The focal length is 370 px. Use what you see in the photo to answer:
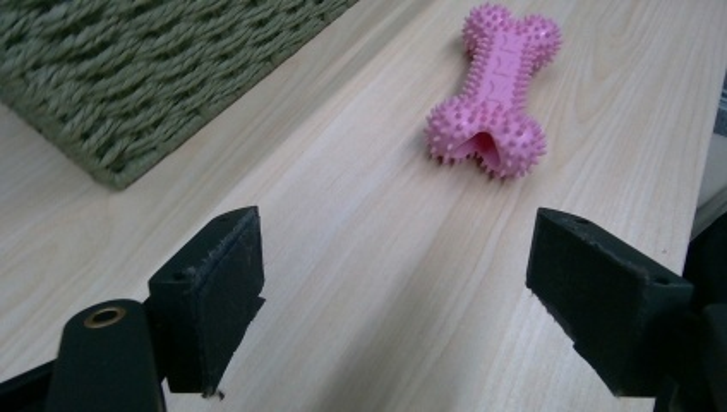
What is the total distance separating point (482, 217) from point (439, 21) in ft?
0.512

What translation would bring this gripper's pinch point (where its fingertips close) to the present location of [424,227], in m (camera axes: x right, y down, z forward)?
(0.020, 0.003, 0.067)

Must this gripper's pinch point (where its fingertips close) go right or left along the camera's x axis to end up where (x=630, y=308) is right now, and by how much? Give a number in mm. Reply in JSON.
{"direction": "right", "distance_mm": 39}

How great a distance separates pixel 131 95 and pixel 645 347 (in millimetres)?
195

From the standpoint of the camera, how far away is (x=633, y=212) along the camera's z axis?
18.8 cm

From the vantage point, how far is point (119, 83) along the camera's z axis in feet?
0.508

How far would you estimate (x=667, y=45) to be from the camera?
10.03 inches

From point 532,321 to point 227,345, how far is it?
0.132m

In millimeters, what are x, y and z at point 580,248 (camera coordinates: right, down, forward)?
(46, 9, 79)

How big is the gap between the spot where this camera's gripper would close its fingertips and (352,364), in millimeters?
68

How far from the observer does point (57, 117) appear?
0.143 metres

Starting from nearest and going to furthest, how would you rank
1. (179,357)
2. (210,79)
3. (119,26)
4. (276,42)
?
1. (179,357)
2. (119,26)
3. (210,79)
4. (276,42)

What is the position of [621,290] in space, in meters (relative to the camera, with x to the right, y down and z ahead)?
(0.048, 0.016, 0.069)

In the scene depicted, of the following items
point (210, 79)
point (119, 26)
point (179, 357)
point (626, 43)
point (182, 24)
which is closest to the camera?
point (179, 357)

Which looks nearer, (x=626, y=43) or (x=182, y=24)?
(x=182, y=24)

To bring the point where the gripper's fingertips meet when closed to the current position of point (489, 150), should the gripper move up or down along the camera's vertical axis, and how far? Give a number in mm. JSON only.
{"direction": "up", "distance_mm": 36}

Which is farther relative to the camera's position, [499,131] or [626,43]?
[626,43]

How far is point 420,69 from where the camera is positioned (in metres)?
0.237

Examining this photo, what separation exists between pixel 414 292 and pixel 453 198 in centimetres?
5.4

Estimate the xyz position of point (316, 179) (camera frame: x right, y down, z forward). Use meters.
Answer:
(-0.024, -0.014, 0.193)

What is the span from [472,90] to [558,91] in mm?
75

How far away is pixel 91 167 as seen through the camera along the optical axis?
166mm

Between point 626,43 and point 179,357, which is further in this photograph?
point 626,43

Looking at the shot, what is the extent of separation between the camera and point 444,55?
0.798 ft

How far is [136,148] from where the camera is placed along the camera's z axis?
0.583ft

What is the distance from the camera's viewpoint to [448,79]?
23.3 cm

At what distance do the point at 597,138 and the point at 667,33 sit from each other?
0.414 feet
